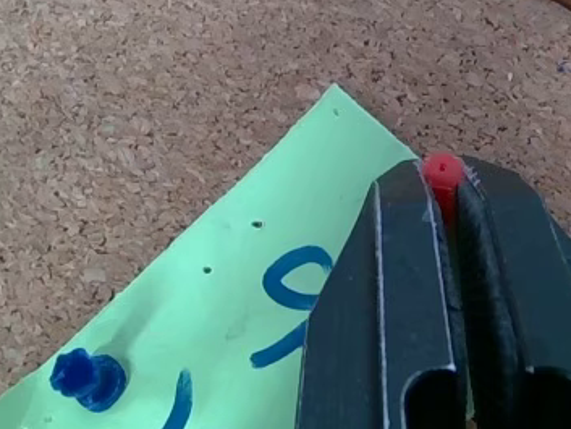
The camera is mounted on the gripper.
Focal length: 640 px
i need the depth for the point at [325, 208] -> It's roughly 10.6 cm from the lens.
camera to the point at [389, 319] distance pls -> Estimated at 6.3 cm.
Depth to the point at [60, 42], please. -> Approximately 12.7 cm.
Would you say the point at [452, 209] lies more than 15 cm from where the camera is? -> no
